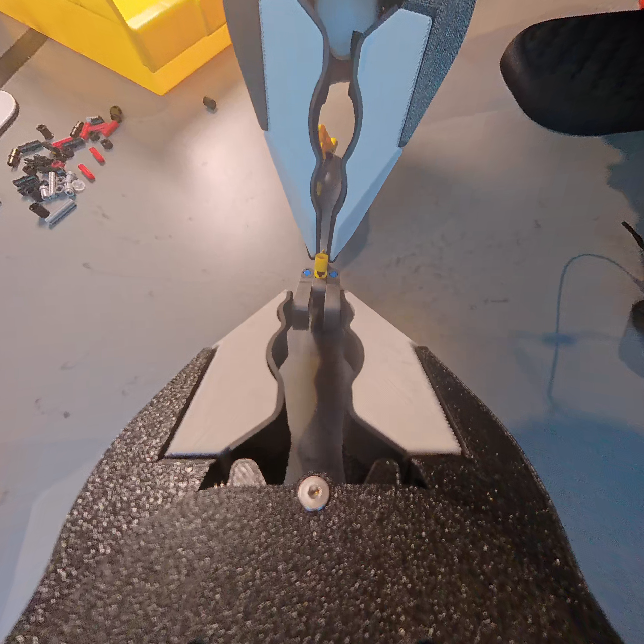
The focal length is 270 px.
distance from the yellow bin located at (146, 38) to the grey table located at (174, 296) is roughly 195 millimeters
distance from the spot at pixel (290, 338) to the spot at pixel (599, 62) is roughly 333 millimeters
distance from the spot at pixel (401, 514) to the spot at pixel (513, 534) is roughly 21 millimeters
distance from the spot at pixel (631, 467) to the spot at pixel (249, 201) is roughly 280 millimeters
Comparing the spot at pixel (514, 154) and the grey table located at (174, 296), the more distant object is the spot at pixel (514, 154).
As far as I can tell, the yellow bin located at (146, 38) is 198 millimeters from the camera.
The distance from the camera to the spot at pixel (290, 338) is 168 millimeters.
The spot at pixel (631, 467) appears at a camera distance of 140 millimeters.
